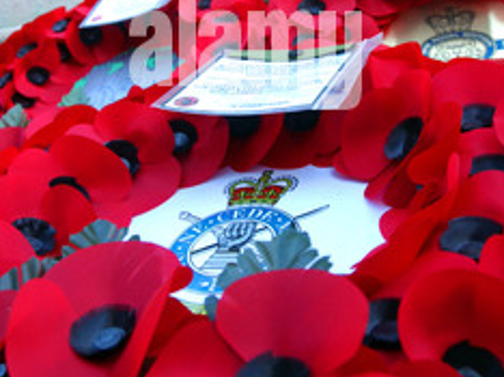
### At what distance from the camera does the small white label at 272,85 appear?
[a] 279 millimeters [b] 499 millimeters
[b] 499 millimeters

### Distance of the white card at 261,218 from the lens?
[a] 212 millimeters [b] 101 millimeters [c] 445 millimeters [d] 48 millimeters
[c] 445 millimeters

